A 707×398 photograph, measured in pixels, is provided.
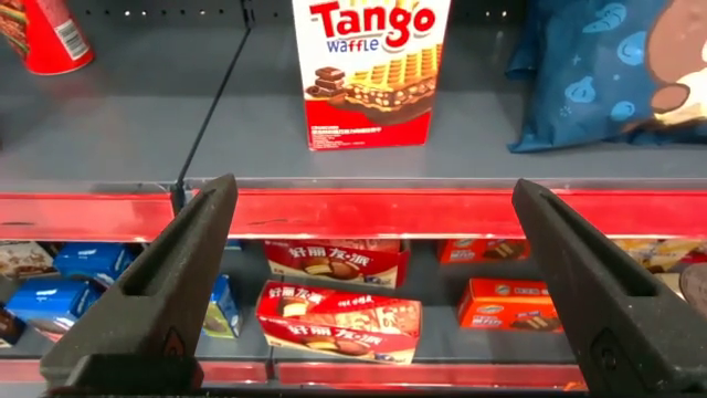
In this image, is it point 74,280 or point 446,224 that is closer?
point 446,224

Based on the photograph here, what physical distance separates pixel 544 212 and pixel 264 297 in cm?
52.3

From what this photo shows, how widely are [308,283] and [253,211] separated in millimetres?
427

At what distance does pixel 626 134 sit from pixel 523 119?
83mm

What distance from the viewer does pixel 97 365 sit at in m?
0.060

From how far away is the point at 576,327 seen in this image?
3.44 inches

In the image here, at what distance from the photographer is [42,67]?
39.3cm

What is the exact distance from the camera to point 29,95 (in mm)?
372

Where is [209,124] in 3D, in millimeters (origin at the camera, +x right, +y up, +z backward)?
(-136, 70, -343)

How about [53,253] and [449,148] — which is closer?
[449,148]

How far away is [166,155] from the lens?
313 millimetres

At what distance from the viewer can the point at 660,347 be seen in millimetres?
64

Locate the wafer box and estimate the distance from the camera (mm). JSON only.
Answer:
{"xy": [370, 72], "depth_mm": 264}

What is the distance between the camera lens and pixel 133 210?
292 mm

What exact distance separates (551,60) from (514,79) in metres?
0.107

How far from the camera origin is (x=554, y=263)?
0.097m

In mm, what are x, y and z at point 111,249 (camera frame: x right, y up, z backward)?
(-391, -84, -581)

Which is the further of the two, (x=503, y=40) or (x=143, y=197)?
(x=503, y=40)
